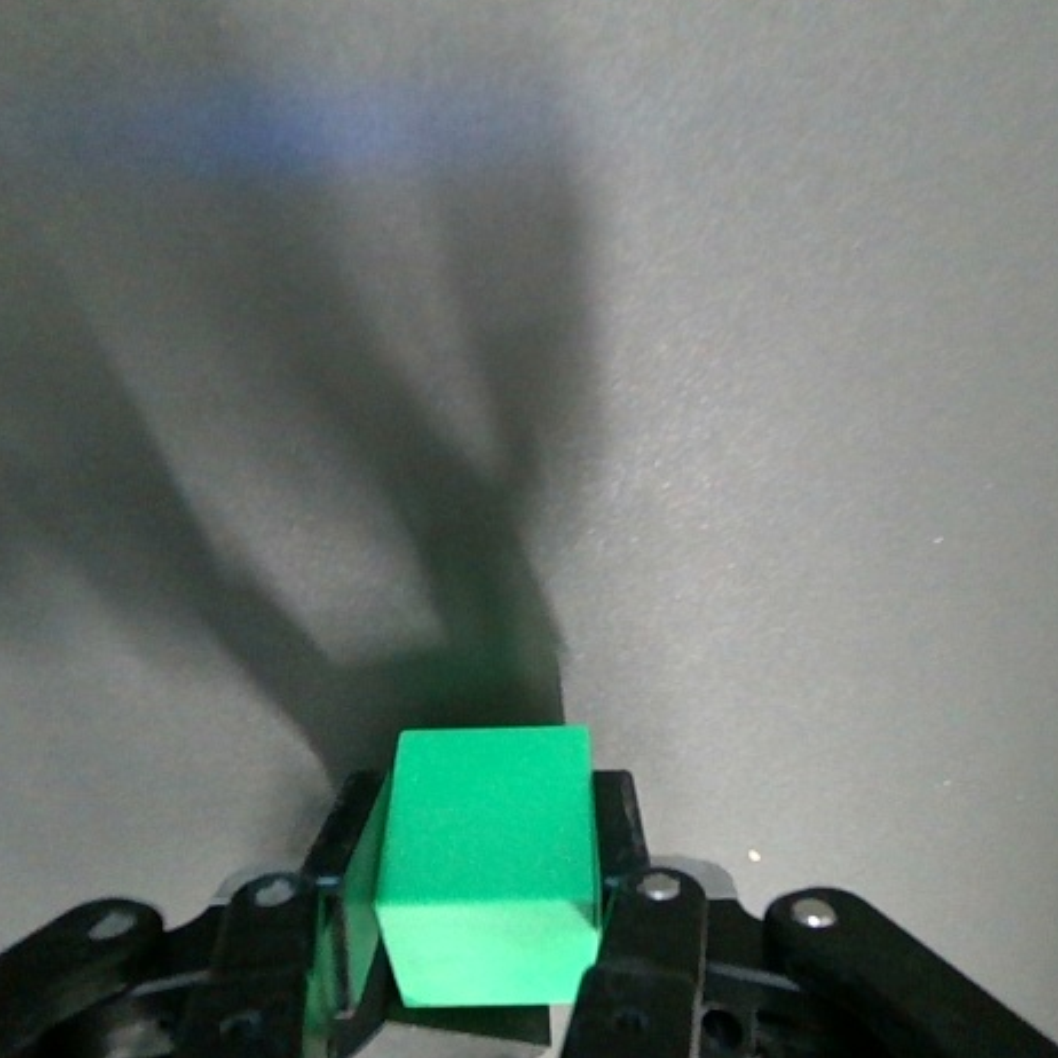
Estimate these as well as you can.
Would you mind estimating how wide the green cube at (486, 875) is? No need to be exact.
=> It's about 3 centimeters across.
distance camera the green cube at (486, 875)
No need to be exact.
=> Its depth is about 13 centimeters.
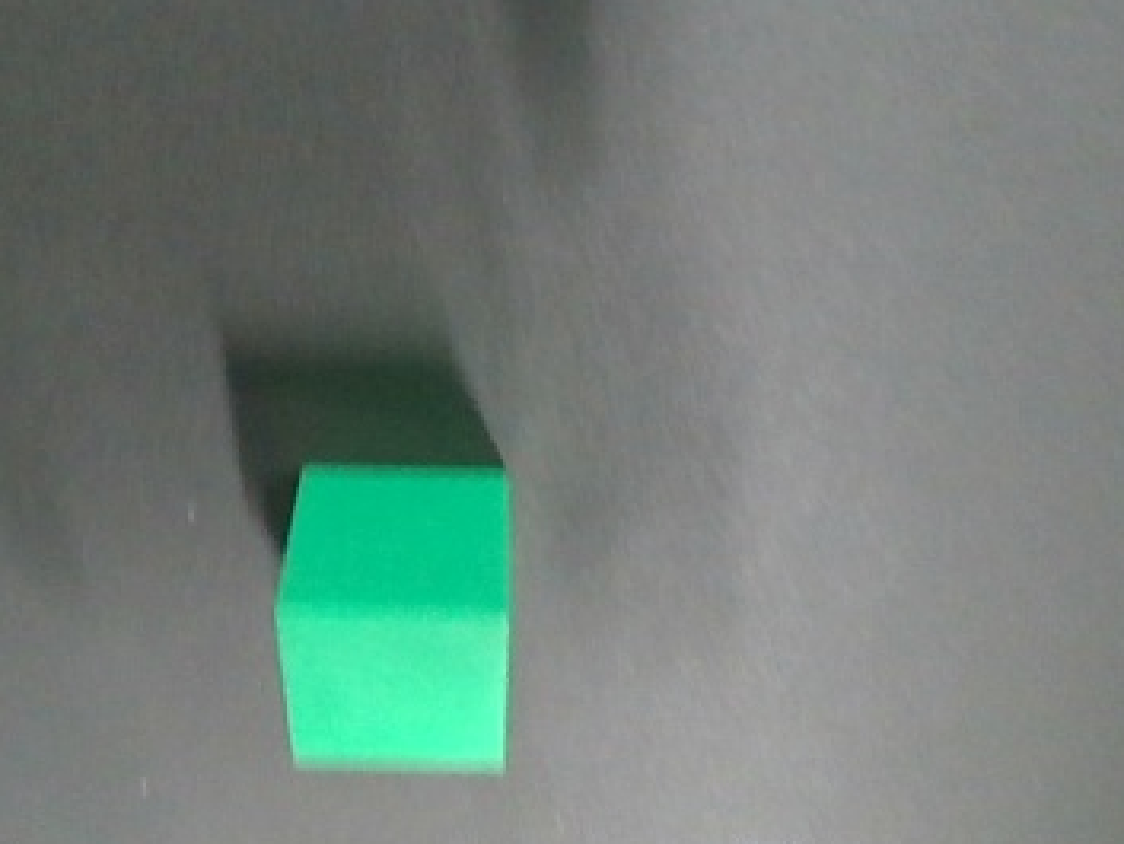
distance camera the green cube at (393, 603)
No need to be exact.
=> Its depth is about 18 centimeters.
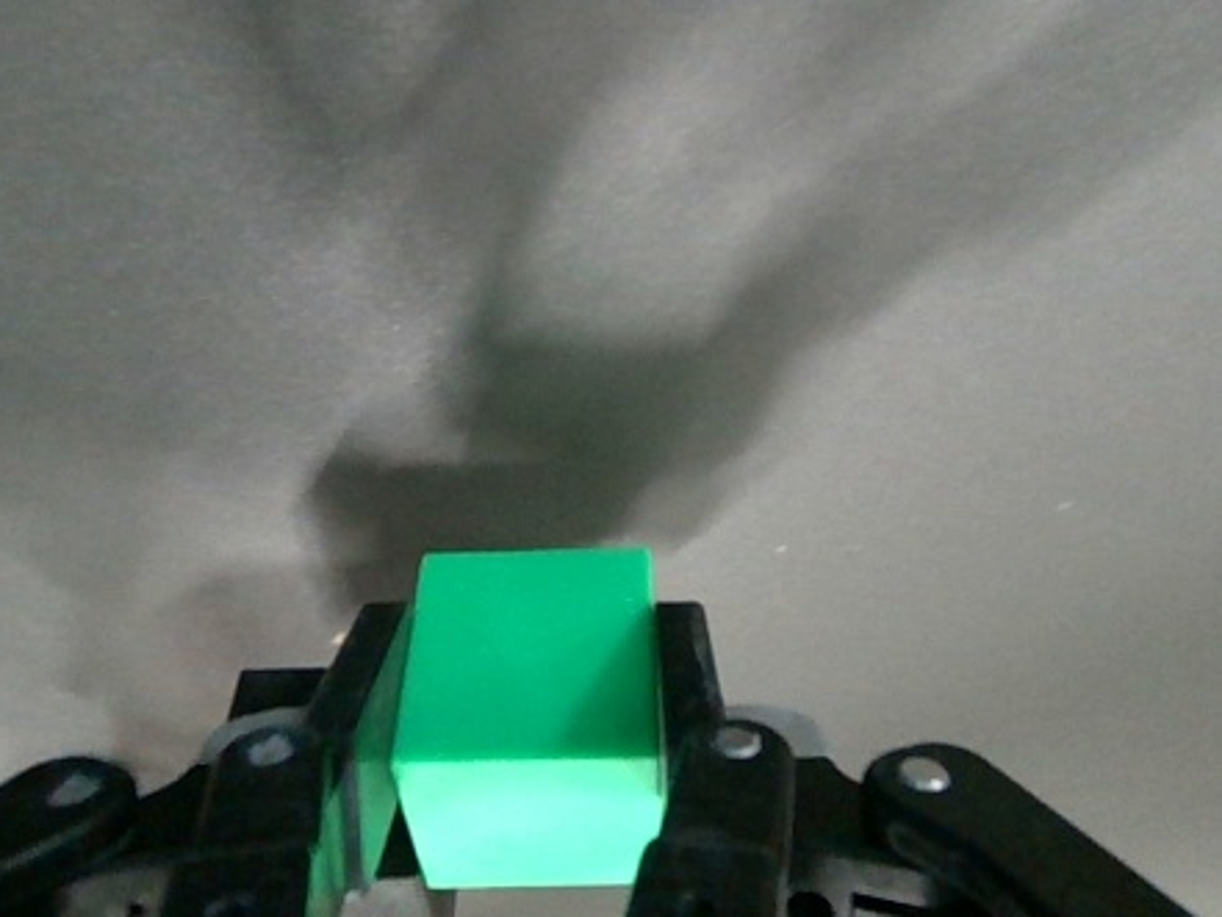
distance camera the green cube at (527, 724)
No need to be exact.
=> Its depth is about 13 centimeters.
